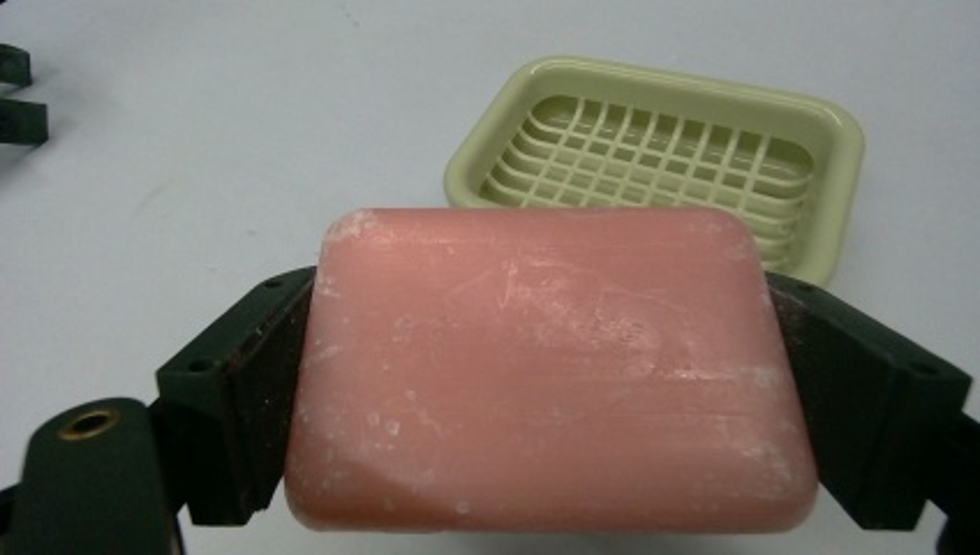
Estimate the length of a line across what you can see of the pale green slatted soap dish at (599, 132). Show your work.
Real span ≈ 12.0 cm
Opposite edges: (482, 118), (850, 198)
Span in pixels = √((850 - 482)² + (198 - 118)²) = 377 px
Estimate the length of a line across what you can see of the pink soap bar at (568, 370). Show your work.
Real span ≈ 7.3 cm
Opposite edges: (301, 370), (789, 370)
Span in pixels = 789 - 301 = 488 px
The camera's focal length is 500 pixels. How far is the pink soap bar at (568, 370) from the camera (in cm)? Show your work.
Depth = focal length · real span / span in pixels = 500 · 7.3 / 488 = 7.5 cm
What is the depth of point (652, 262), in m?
0.081
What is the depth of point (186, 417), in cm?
6.3
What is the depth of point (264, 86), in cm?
28.1
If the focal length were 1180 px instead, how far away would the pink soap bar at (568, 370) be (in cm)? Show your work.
Depth = focal length · real span / span in pixels = 1180 · 7.3 / 488 = 17.7 cm
